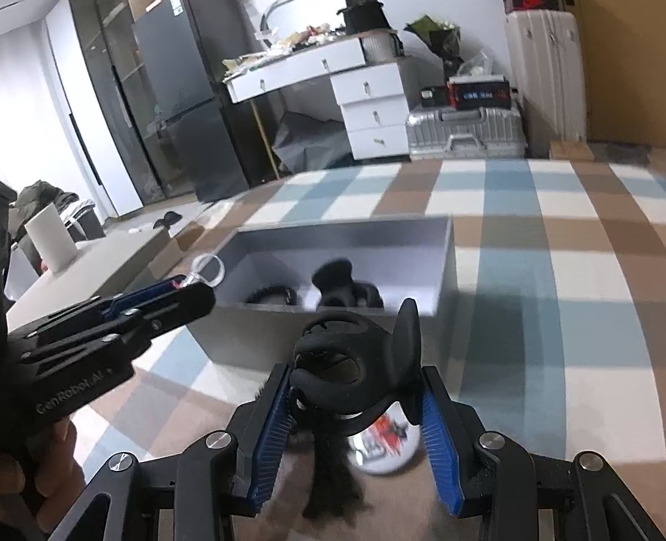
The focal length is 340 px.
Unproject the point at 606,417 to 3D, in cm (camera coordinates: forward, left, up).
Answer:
(12.7, -14.5, -7.8)

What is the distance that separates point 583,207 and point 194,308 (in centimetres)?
36.4

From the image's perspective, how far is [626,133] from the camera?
1305 millimetres

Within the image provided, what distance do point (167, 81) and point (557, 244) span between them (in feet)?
7.23

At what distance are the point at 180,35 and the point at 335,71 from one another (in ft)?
3.21

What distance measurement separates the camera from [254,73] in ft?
5.11

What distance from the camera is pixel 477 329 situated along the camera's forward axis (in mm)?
210

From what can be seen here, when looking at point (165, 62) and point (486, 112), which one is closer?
point (486, 112)

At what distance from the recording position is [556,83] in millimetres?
1034

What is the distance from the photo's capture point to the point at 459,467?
0.06 m

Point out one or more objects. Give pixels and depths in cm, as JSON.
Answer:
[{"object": "box", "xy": [235, 333], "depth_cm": 21.4}, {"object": "round white badge", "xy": [386, 441], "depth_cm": 15.9}]

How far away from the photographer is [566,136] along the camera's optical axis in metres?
1.14

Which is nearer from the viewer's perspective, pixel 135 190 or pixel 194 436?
pixel 194 436

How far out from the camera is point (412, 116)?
1.26m

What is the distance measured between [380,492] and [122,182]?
314.8 cm

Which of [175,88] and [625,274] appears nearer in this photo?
[625,274]

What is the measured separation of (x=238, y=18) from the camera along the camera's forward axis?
174.0 cm

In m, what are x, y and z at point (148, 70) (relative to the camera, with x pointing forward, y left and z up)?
(1.669, 1.185, 1.267)
